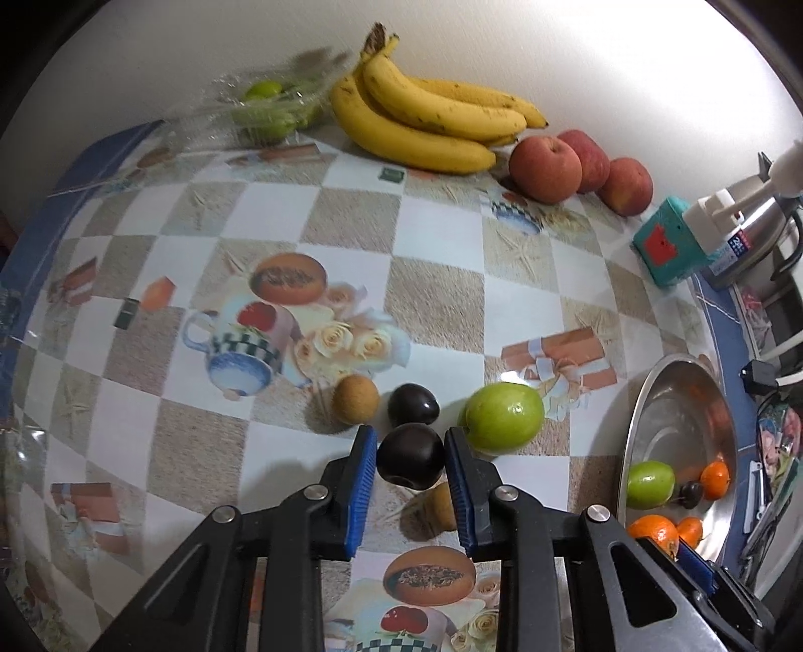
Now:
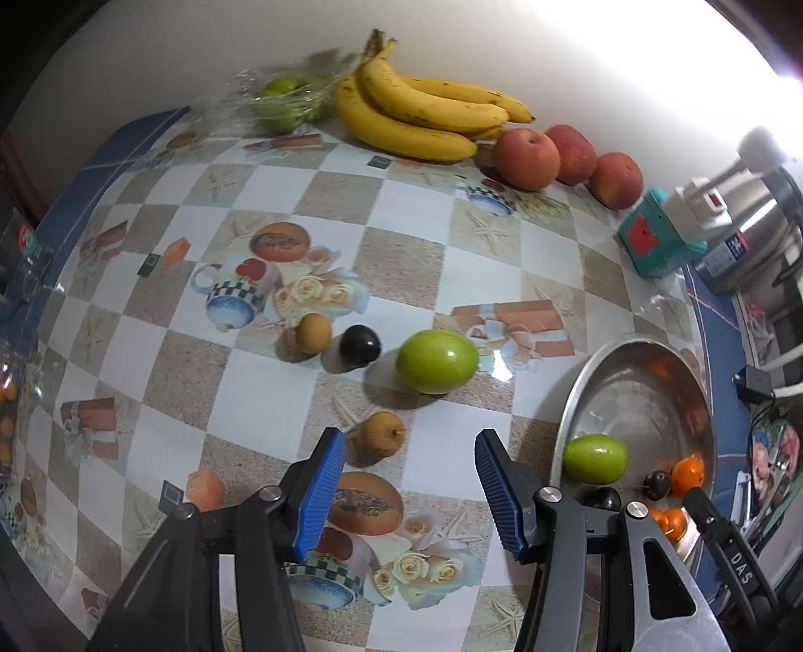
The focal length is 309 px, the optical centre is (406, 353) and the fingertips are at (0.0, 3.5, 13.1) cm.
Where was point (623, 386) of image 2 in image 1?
[658, 406]
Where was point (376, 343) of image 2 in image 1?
[433, 405]
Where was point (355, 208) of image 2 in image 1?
[374, 233]
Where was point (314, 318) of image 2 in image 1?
[356, 382]
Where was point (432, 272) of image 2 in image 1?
[475, 308]
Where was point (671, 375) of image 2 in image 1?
[700, 389]
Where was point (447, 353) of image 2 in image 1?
[516, 408]
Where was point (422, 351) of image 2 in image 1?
[491, 411]
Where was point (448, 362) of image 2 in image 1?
[518, 418]
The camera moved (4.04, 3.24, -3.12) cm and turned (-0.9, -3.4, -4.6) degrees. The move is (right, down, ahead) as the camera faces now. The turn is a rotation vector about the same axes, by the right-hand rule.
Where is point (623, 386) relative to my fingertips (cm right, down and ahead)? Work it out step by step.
Same point in image 1: (658, 406)
Lens distortion: too large to triangulate
Estimated depth: about 22.1 cm
Right of the camera: about 18.9 cm
Down from the camera: about 2.9 cm
Offset = (right, down, depth) - fingertips = (18.9, 2.9, 22.1) - (0.0, 3.5, 13.1) = (18.9, -0.6, 9.0) cm
Would closing now pinch that exact spot? no
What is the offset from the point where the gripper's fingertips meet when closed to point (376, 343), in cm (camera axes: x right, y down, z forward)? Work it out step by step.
Same point in image 1: (433, 405)
Lens distortion: small
Without the rotation = (433, 405) rotated by (0.9, 3.4, 4.6) degrees = (447, 403)
Disparity in x = 447 - 376 = 71 px
Pixels from centre = 447 - 406 = 41 px
Depth = (focal length * move right - pixels from centre * move ahead) / disparity = (309 * 4.04 - 41 * (-3.12)) / 71 = (1248.36 - (-127.92)) / 71 = 1376.28 / 71 = 19.4 cm
Right of the camera = (x - centre x) * depth / focal length = (376 - 406) * 19.4 / 309 = -1.9 cm
Down from the camera = (y - centre y) * depth / focal length = (343 - 353) * 19.4 / 309 = -0.6 cm
Offset = (right, down, depth) - fingertips = (-1.9, -0.6, 19.4) - (0.0, 3.5, 13.1) = (-1.9, -4.1, 6.3) cm
Would closing now pinch that exact spot? no
